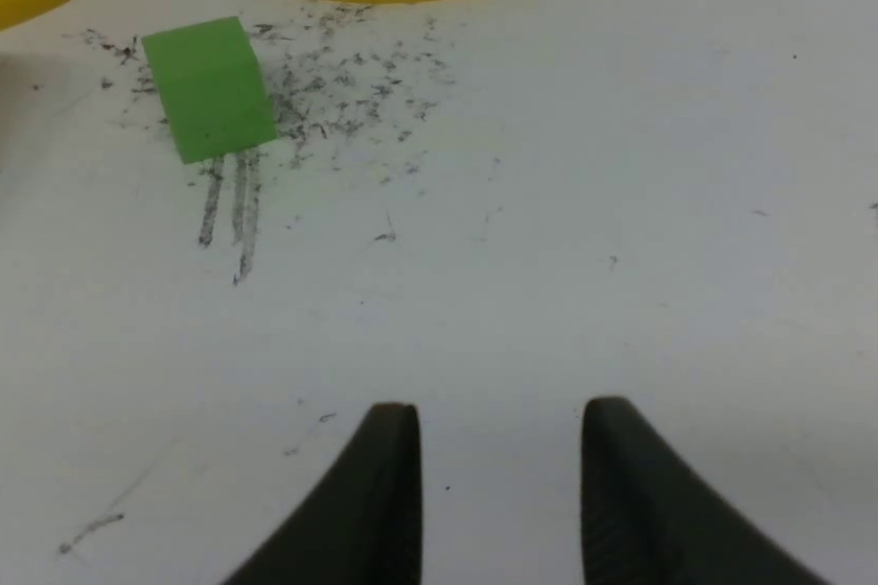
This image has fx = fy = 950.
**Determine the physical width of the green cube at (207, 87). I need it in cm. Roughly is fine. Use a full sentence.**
To fit around the green cube at (207, 87), the fingers should spread 4cm.

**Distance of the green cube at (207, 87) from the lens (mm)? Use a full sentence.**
Seen from the camera, the green cube at (207, 87) lies at a depth of 324mm.

